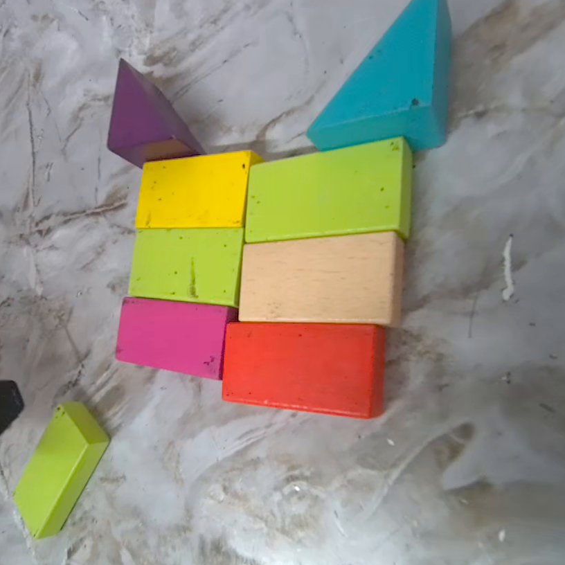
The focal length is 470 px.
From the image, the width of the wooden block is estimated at 2.9 centimeters.
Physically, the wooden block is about 6.0 centimeters in length.
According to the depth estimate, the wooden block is 16.7 centimeters from the camera.
